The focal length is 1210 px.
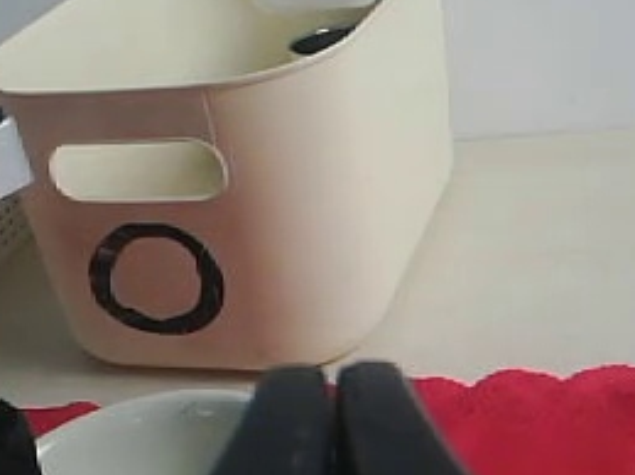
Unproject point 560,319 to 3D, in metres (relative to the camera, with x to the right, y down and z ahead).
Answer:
(0.095, 0.032, 0.477)

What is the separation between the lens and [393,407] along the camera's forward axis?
0.106 m

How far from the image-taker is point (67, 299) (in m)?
0.472

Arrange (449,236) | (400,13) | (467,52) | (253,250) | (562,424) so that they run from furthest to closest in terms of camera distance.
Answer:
(467,52)
(449,236)
(400,13)
(253,250)
(562,424)

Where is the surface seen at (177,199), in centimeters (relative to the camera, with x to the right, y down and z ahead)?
(-5.0, -1.4, 43.0)

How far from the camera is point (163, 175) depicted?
487 millimetres

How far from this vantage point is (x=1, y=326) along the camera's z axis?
545 mm

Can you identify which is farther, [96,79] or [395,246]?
[96,79]

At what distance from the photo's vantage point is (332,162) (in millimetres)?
429

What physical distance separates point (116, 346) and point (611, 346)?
0.189 m

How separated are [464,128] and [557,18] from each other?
79 millimetres

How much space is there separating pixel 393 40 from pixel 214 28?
180 millimetres

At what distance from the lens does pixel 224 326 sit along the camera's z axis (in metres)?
0.452

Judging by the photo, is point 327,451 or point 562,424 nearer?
point 327,451

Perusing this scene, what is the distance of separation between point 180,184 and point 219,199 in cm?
6.5

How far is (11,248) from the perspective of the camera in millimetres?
601

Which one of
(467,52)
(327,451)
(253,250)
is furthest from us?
(467,52)

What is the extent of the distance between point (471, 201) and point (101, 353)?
19.2 cm

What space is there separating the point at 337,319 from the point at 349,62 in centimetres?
9.8

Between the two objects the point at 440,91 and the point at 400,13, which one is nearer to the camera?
the point at 400,13

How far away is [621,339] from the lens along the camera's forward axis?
0.460 meters

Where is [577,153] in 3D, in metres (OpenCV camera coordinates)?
(0.130, -0.042, 0.602)

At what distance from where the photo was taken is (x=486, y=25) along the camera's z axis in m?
0.617
